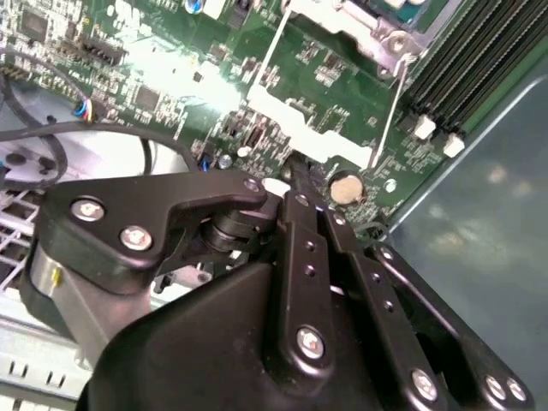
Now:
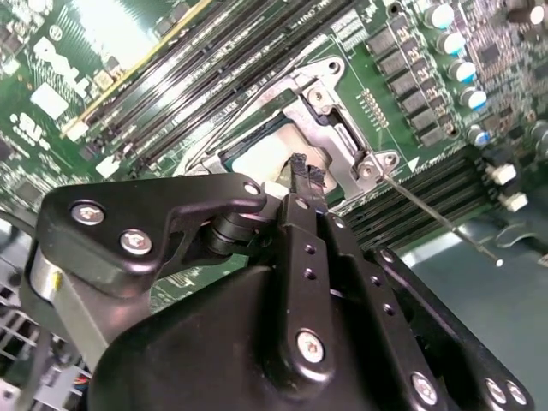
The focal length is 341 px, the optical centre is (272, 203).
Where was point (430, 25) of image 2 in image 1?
out of view
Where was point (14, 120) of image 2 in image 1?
[111, 12]
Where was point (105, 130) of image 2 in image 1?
out of view
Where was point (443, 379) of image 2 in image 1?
on the gripper
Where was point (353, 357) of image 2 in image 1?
on the gripper
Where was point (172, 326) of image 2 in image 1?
on the gripper
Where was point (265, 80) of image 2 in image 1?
out of view
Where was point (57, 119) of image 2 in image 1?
out of view
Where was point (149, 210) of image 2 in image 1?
on the gripper
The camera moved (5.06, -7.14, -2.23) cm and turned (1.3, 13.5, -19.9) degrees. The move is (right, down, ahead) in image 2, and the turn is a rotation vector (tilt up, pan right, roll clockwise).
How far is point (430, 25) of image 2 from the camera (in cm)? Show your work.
In image 1: out of view, so can't triangulate
Estimated depth: about 13.7 cm
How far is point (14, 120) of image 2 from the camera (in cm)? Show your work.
In image 1: (111, 12)
Lens distortion: small
Corrected for the turn = (111, 12) rotated by (-1.3, -13.5, 19.9) degrees = (92, -64)
Disparity in y = -64 - 120 = -184 px
Pixels from centre = -64 - 203 = -267 px
Depth = (focal length * move down - pixels from centre * move ahead) / disparity = (341 * (-7.14) - (-267) * (-2.23)) / (-184) = (-2434.74 - 595.41) / (-184) = -3030.15 / (-184) = 16.5 cm
